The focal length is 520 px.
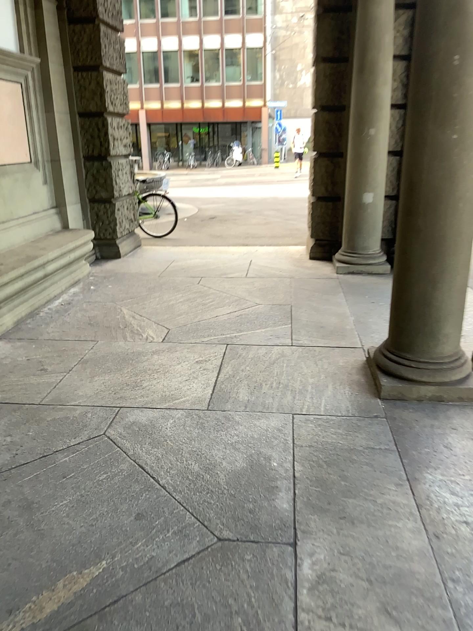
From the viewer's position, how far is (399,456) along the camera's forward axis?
8.28 feet

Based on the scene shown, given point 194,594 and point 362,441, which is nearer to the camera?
point 194,594

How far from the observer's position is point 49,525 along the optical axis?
2105 mm

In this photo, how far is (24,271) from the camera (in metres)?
4.47

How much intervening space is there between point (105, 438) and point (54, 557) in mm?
802

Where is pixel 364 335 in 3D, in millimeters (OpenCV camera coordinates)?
(990, 204, 4023)

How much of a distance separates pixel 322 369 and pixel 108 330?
1.79 m

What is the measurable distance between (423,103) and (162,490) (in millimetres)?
2315

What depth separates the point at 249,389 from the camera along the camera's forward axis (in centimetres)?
322

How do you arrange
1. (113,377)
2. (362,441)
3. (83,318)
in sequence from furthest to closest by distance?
(83,318)
(113,377)
(362,441)

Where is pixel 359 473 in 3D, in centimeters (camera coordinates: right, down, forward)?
(57, 75, 240)

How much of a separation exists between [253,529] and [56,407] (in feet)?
4.90

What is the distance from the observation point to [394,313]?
3158 millimetres

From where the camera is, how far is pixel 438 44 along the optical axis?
2633mm

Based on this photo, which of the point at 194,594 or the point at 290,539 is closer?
the point at 194,594

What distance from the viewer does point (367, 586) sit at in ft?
5.91

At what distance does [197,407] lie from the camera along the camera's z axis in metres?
3.02

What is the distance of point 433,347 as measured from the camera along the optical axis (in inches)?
119

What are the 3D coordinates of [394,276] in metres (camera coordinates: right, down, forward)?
(0.94, -0.19, 3.12)

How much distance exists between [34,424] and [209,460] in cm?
103

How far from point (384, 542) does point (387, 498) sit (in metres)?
0.27

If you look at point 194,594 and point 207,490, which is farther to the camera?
point 207,490

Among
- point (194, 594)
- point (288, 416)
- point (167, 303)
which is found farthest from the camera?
point (167, 303)
